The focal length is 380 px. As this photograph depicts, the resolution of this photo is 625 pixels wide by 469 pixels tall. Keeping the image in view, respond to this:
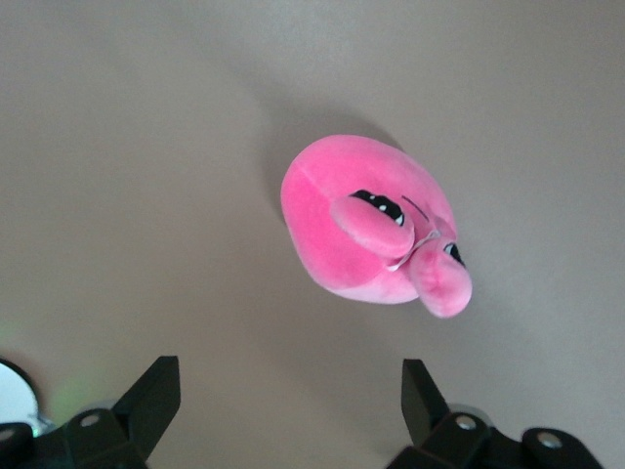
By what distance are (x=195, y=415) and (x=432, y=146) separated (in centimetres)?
46.3

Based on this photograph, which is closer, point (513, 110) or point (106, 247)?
point (513, 110)

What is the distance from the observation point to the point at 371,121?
14.82 inches

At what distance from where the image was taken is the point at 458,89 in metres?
0.361

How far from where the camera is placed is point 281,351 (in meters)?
0.475

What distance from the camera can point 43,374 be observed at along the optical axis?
523 mm

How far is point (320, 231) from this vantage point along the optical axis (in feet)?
1.000

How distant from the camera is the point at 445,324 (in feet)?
1.453

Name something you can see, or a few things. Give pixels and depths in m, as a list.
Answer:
- pink toy (361,225): 0.246 m

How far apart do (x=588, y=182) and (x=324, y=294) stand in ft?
0.983

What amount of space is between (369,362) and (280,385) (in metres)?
0.120

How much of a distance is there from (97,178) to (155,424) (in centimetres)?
37.1

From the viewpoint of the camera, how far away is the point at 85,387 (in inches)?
20.62

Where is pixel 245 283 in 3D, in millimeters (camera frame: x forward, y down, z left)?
(448, 53, 83)

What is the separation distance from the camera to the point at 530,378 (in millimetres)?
457

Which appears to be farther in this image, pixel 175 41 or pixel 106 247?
pixel 106 247

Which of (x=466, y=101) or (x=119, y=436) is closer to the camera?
(x=119, y=436)

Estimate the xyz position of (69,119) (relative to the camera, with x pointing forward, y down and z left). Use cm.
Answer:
(40.4, -12.8, 26.5)
